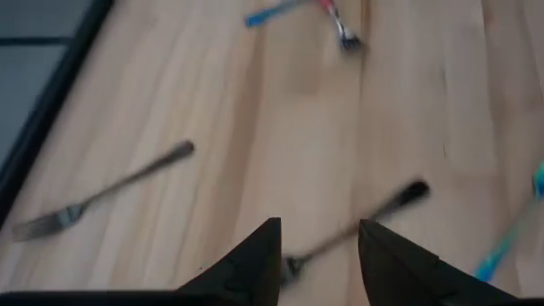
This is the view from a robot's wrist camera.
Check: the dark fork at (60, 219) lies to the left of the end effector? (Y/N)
Y
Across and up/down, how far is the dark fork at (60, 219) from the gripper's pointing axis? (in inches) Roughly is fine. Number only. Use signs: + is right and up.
[-11, -4]
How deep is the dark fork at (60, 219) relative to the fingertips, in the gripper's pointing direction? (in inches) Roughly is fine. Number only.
8
